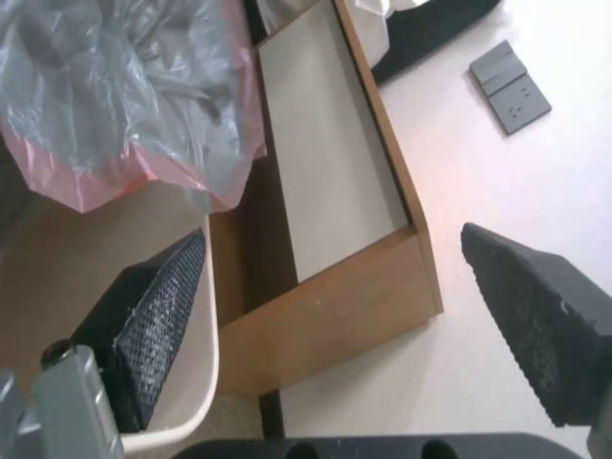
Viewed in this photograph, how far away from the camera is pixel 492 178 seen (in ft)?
2.136

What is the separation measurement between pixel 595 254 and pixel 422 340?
319 mm

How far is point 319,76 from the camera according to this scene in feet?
1.636

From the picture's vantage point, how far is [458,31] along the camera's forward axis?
2.547ft

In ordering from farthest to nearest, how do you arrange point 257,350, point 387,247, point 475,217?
point 475,217, point 257,350, point 387,247

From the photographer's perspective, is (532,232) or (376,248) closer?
(376,248)

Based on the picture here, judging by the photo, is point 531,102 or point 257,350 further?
point 531,102

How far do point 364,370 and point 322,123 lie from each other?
40.1 cm

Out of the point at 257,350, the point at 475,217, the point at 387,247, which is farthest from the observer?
the point at 475,217

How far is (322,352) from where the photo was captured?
586 mm

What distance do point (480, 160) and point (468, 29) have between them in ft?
0.953

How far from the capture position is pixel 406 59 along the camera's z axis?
0.808m

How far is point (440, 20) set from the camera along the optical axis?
772mm

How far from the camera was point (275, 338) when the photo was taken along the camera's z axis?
48.3 centimetres

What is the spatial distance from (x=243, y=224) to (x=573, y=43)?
801mm

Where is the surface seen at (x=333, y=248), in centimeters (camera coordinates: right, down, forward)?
(3.5, 1.8, 39.6)

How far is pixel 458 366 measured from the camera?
0.579m

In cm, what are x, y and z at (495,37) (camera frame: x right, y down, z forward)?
(46.1, -35.1, 74.2)

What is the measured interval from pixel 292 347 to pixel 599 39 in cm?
79.3

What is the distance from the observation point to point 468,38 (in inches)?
30.40

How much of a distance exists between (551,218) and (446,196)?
0.191 metres

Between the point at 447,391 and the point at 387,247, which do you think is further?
the point at 447,391

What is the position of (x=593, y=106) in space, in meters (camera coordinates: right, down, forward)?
(0.575, -0.185, 0.609)
